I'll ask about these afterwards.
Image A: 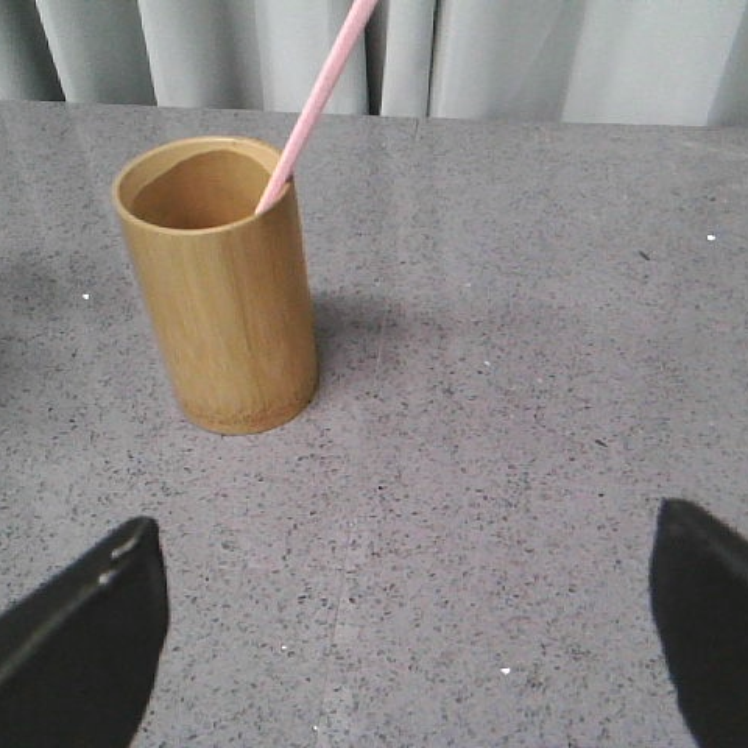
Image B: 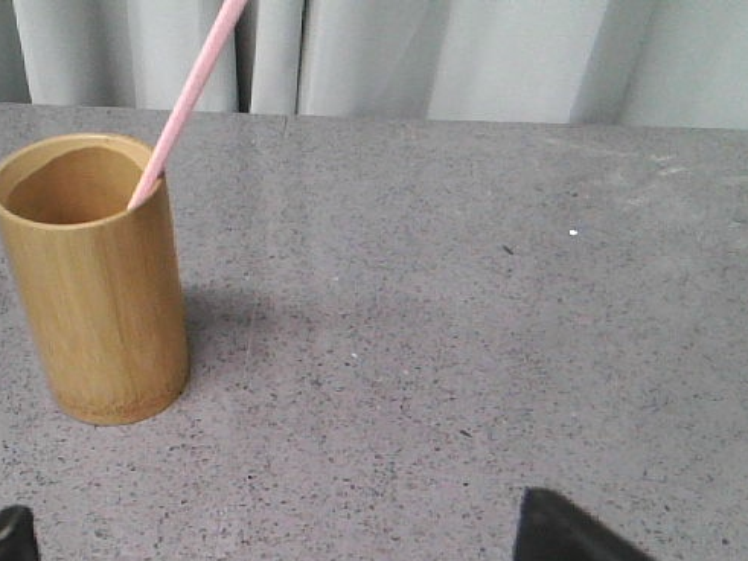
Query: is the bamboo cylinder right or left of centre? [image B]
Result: Left
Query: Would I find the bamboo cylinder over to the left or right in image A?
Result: Left
